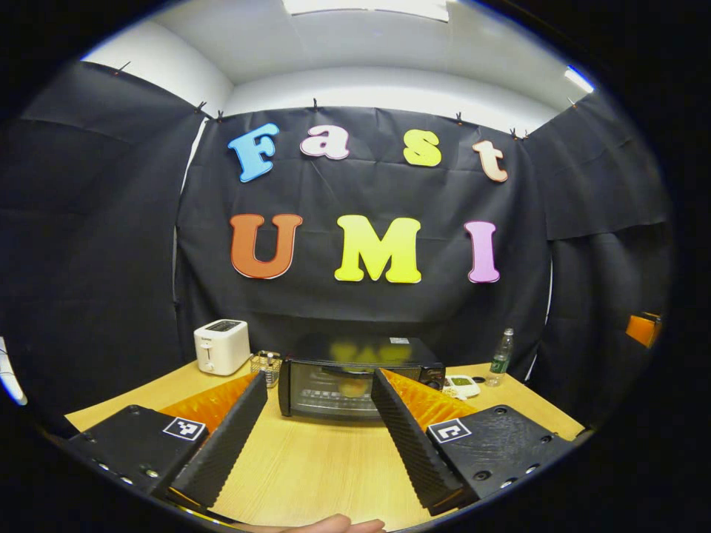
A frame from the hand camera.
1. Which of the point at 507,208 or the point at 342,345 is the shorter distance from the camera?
point at 342,345
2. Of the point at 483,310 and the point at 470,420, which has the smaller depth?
point at 470,420
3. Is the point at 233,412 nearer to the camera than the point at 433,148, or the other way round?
point at 233,412
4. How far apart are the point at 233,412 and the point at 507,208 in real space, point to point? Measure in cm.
119
